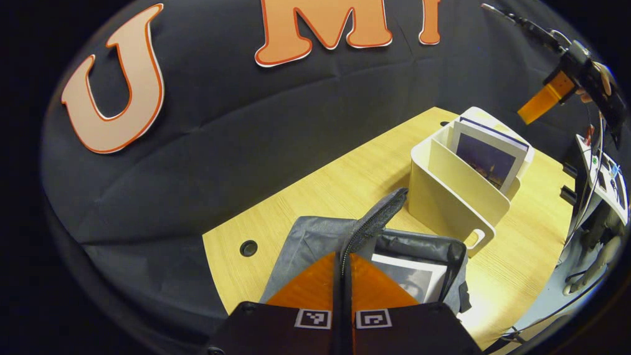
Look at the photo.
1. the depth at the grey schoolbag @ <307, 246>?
Around 42 centimetres.
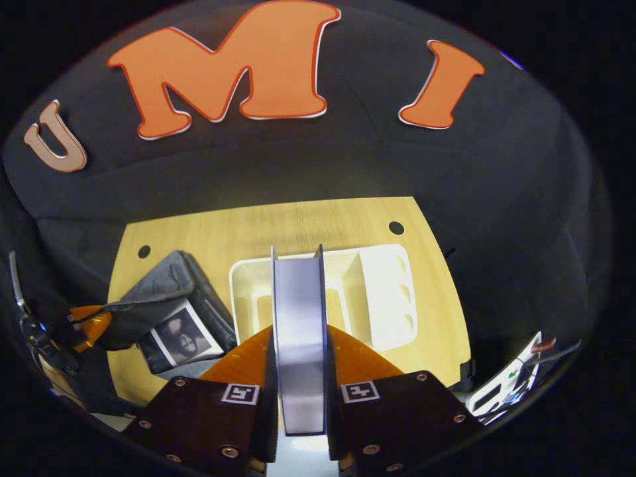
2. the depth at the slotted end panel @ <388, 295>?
Around 38 centimetres.
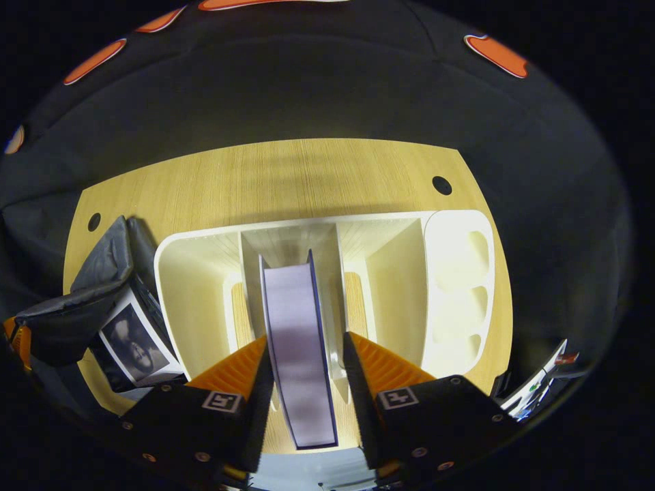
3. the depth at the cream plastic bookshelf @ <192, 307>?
Around 21 centimetres.
